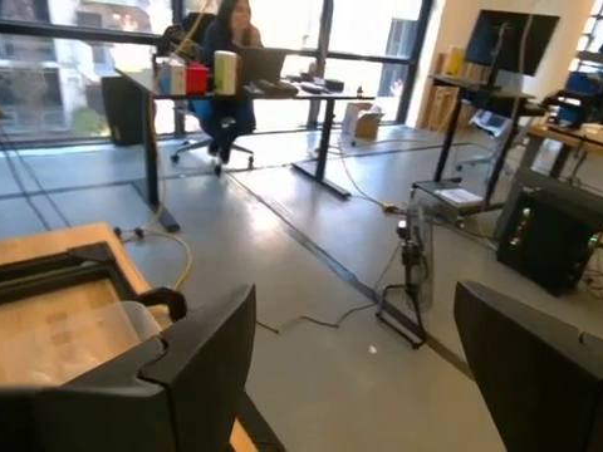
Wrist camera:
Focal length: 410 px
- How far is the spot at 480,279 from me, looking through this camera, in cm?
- 238.8 cm
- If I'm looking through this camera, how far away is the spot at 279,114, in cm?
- 432.0 cm
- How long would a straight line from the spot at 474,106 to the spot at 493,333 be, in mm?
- 3126 mm
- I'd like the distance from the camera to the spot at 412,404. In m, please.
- 1.531 m
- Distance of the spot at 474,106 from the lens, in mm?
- 2833 mm
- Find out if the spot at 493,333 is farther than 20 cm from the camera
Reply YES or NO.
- NO
